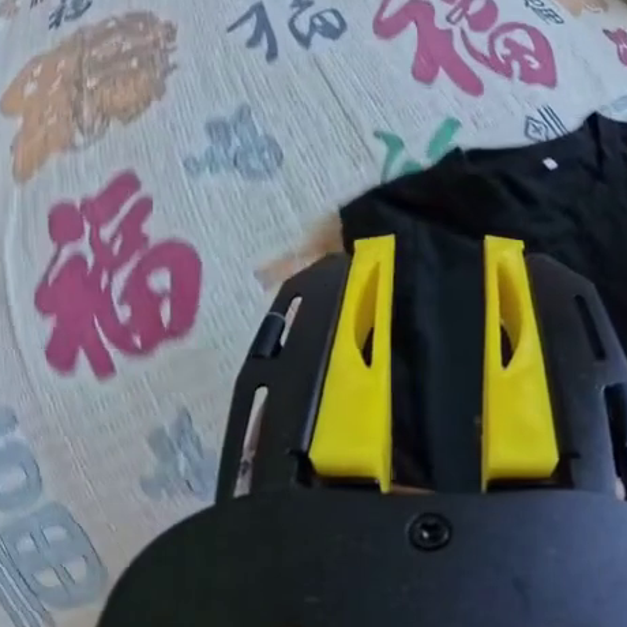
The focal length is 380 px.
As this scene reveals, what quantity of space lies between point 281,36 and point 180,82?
0.306 ft

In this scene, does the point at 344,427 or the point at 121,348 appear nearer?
the point at 344,427

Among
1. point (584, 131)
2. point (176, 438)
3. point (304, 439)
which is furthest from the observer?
point (584, 131)

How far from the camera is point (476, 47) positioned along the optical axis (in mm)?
273

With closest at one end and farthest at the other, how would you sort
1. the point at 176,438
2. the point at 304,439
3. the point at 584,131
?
the point at 304,439 → the point at 176,438 → the point at 584,131

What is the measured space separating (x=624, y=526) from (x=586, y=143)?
34.5 cm

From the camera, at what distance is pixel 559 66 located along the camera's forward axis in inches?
10.90

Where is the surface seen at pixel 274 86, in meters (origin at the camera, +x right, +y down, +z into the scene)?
(-0.039, -0.165, 0.260)

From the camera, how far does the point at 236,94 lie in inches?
10.20

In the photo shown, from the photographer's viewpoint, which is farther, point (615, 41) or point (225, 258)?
point (615, 41)

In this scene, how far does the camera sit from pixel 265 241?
0.238 meters

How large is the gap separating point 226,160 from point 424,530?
247mm

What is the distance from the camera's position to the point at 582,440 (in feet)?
0.189

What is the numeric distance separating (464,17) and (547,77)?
0.107 metres

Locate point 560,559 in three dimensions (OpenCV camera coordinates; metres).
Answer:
(0.031, 0.038, 0.042)

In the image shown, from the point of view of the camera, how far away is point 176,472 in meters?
0.214

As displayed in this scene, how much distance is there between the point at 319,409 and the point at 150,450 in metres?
0.179

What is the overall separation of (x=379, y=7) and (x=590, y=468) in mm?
388

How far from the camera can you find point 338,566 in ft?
0.170

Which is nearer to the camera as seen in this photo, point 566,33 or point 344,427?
point 344,427

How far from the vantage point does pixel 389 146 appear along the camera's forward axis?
24.9 cm

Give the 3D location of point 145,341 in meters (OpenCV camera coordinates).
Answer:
(-0.101, 0.019, 0.228)

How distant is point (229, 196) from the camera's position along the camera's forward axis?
0.244 meters
